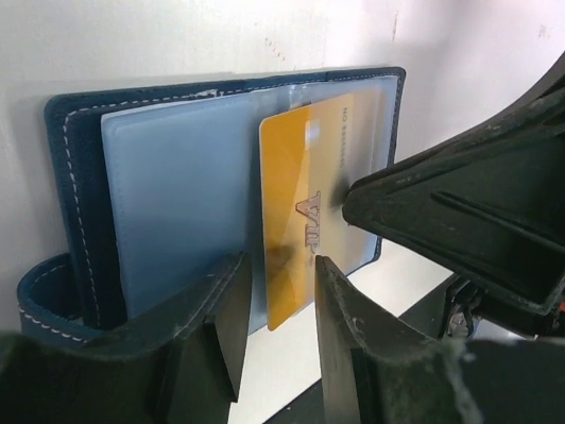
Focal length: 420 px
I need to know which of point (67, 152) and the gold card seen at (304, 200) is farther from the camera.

the gold card seen at (304, 200)

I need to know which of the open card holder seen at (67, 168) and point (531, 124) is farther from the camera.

point (531, 124)

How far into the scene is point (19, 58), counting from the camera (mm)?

approximately 89mm

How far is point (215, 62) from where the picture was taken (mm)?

approximately 124mm

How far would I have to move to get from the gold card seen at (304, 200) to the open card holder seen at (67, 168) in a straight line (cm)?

approximately 8.6cm

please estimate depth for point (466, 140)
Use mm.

approximately 155mm

